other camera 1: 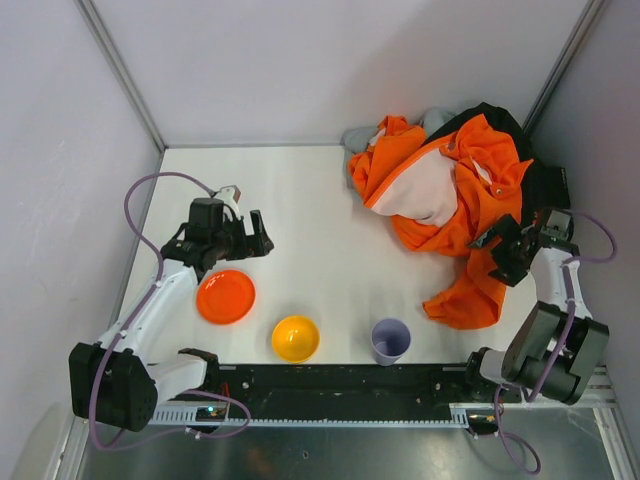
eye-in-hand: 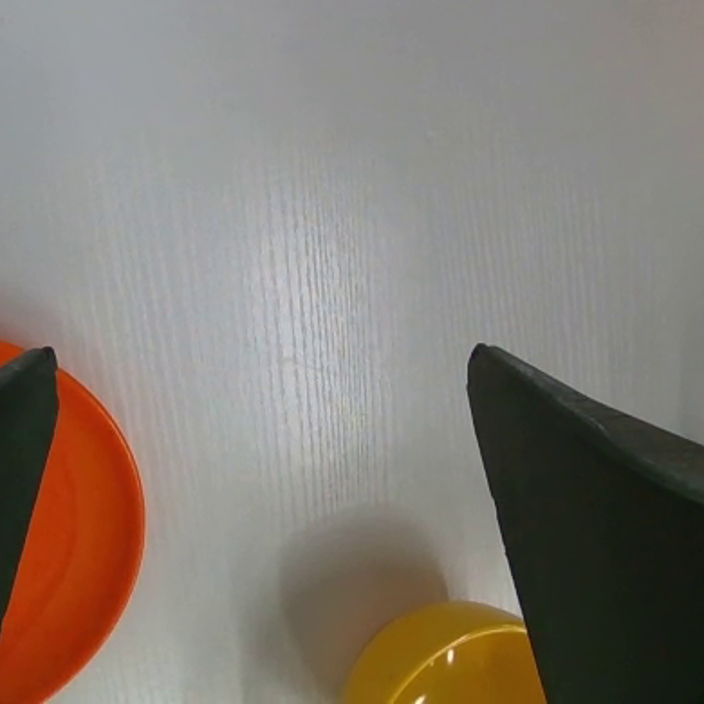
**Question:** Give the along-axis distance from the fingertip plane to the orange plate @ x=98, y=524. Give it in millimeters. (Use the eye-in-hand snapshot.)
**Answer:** About 17 millimeters

